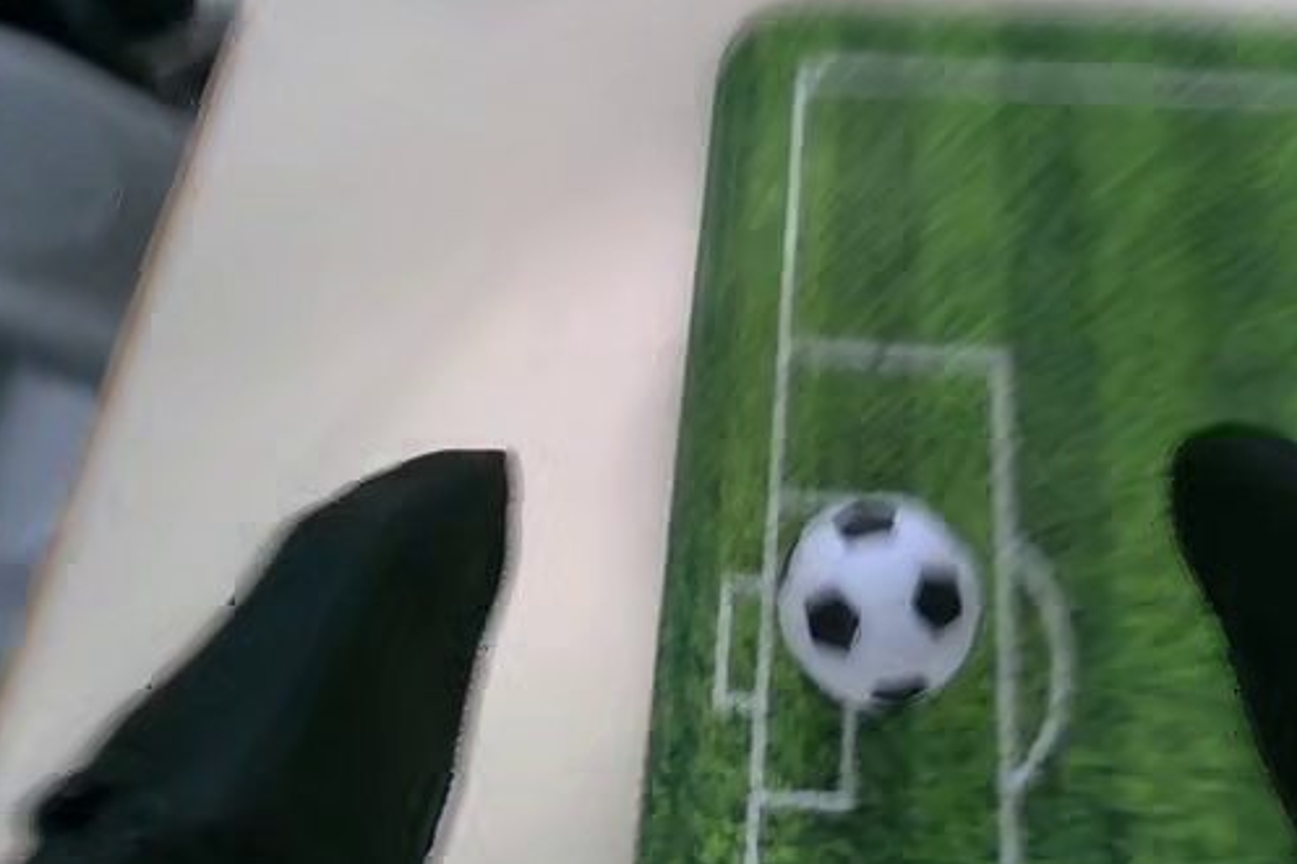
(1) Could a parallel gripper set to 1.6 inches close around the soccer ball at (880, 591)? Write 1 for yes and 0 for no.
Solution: 1
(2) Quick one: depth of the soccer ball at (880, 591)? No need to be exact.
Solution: It's roughly 0.12 metres from the lens.
